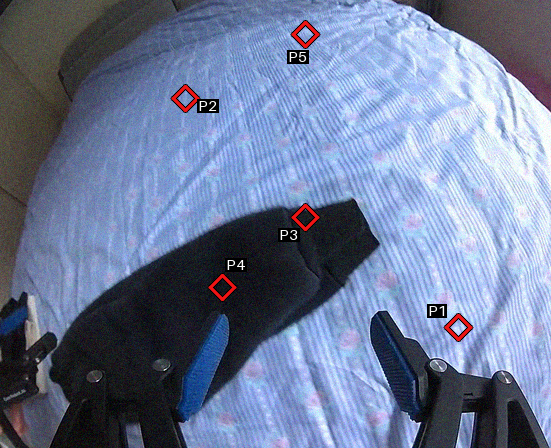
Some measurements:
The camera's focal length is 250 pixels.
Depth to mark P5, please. 49.2 centimeters
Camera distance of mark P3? 25.7 centimeters
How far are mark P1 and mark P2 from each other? 59.8 centimeters
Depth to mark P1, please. 18.5 centimeters
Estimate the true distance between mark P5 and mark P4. 60.1 centimeters
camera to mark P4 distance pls 24.2 centimeters
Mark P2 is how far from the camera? 46.9 centimeters
